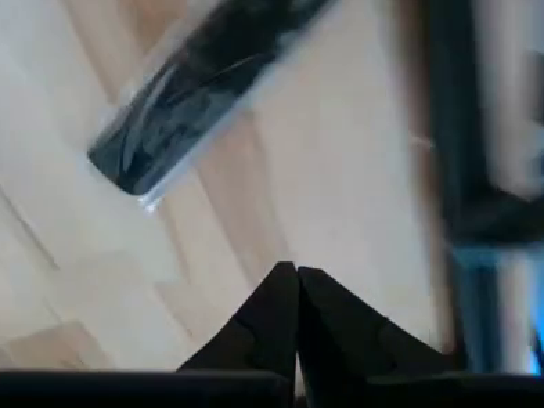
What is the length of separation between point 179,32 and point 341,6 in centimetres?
5.9

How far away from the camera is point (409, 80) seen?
0.584 feet

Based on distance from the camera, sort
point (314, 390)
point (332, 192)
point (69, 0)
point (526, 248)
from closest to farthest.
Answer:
1. point (314, 390)
2. point (69, 0)
3. point (526, 248)
4. point (332, 192)

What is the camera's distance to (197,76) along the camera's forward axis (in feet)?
0.550

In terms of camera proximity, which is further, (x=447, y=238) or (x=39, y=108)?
(x=447, y=238)

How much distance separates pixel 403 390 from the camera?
49mm

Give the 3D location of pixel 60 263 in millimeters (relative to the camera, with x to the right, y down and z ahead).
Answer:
(-98, 28, 204)

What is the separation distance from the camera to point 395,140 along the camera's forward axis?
191 millimetres

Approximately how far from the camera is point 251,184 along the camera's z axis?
0.636 ft

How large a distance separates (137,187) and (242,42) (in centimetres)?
7.4

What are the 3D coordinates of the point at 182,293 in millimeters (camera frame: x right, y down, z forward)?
(-45, 45, 221)

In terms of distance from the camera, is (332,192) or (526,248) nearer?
(526,248)

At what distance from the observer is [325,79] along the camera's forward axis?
0.571 ft

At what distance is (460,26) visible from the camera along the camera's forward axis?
16.1cm

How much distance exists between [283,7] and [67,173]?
10.8 cm

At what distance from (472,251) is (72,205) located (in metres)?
0.170

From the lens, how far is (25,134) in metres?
0.171

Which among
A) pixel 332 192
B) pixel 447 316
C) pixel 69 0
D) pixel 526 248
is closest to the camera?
pixel 69 0

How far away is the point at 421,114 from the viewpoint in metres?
0.185

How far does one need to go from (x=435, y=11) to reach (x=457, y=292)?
13.7cm

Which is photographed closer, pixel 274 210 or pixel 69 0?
pixel 69 0

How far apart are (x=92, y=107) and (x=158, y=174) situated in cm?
3.7

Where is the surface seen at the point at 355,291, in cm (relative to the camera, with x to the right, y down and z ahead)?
(4.2, 4.5, 23.3)
